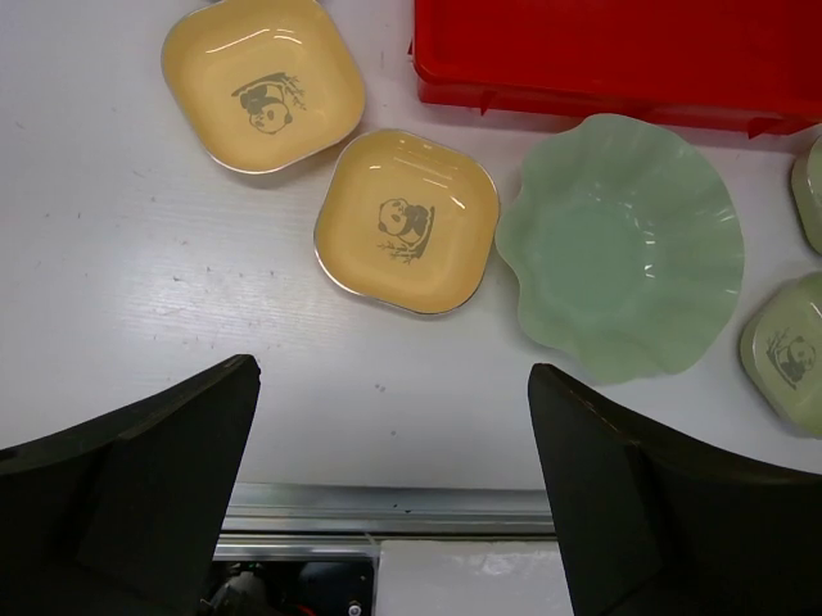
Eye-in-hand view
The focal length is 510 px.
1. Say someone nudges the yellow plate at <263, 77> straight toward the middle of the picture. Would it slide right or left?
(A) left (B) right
B
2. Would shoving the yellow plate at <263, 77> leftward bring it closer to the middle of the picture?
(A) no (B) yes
A
